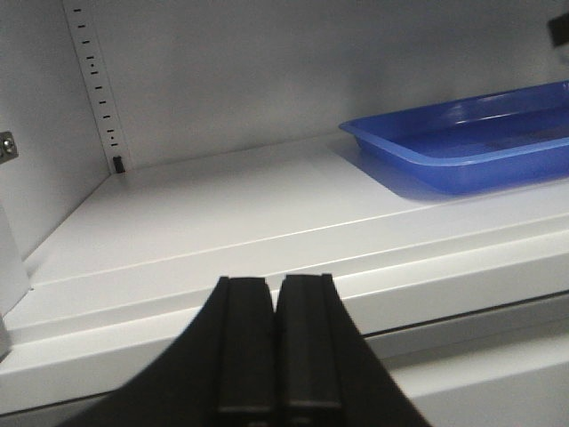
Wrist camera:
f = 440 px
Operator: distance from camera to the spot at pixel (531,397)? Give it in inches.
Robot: 10.2 inches
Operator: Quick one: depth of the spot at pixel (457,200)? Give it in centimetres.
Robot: 31.6 centimetres
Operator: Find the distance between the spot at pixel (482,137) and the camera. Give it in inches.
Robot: 18.7 inches
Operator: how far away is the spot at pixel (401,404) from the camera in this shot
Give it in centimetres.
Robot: 6.9 centimetres
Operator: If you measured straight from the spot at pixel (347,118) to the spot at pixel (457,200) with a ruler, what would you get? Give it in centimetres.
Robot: 36.1 centimetres
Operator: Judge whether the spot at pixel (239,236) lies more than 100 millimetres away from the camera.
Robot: yes
